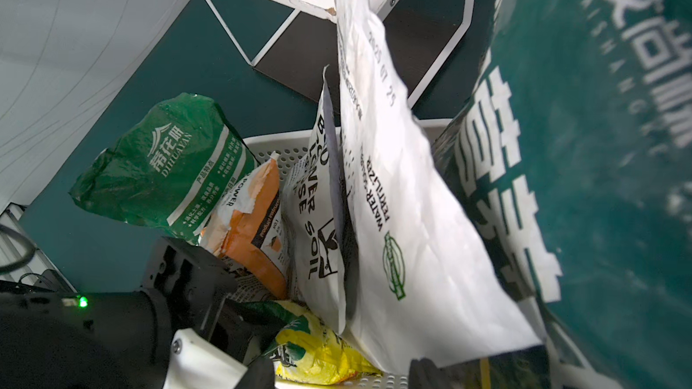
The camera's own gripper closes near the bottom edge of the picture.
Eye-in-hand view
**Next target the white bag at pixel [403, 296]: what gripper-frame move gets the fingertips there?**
right: 2.8 cm; up: 0.4 cm; forward: 3.2 cm

